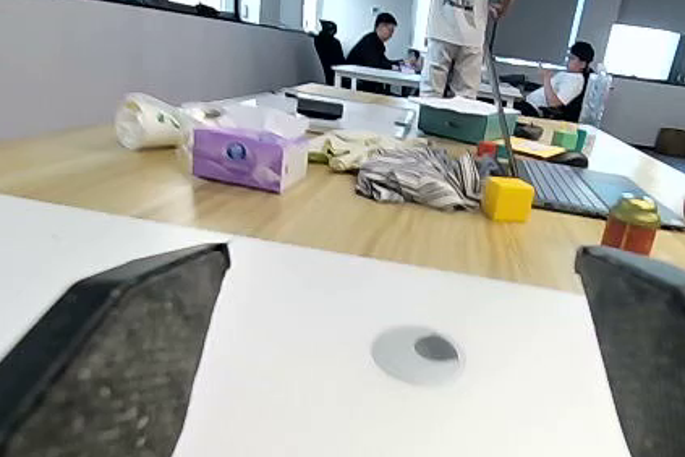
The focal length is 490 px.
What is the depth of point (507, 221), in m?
0.613
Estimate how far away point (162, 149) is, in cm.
71.3
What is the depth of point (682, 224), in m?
0.680
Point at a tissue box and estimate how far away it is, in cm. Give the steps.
Pixel: (251, 158)
Edges: (193, 150), (307, 166)
Size in the image = √((307 − 193)² + (166 − 150)²) = 115 px
Actual size ≈ 14.2 cm
Distance from the camera = focal length × actual size ÷ size in the image = 490 × 14.2 ÷ 115 = 60.5 cm
